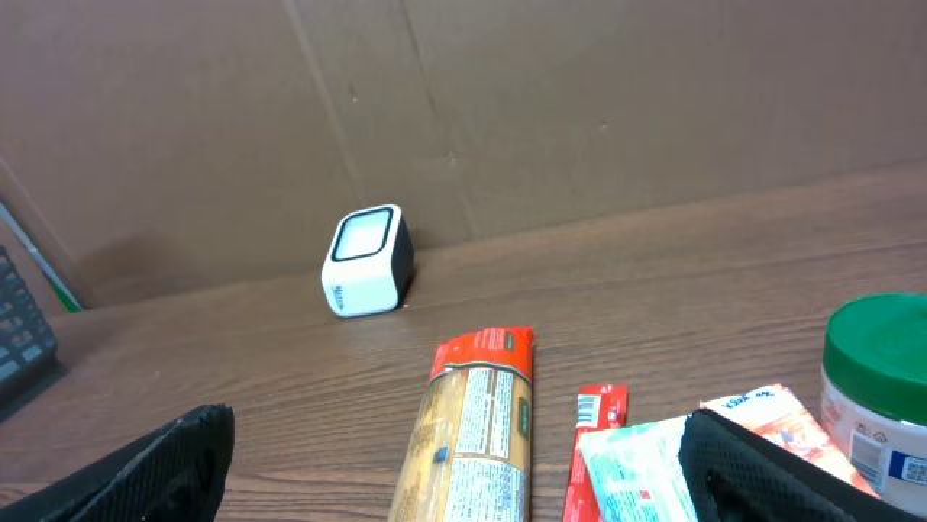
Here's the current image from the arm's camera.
<question>Sideways, where's the green-lidded jar compared to the fingertips in inches?</question>
<answer>Best guess: 7.0 in right.</answer>
<question>From the wrist camera view, how far is the red stick pack from the fingertips in inches?</question>
<answer>About 10.1 in.</answer>
<question>In the direction the gripper is pointing, how far off is the green-lidded jar in inches?</question>
<answer>3.4 in forward.</answer>
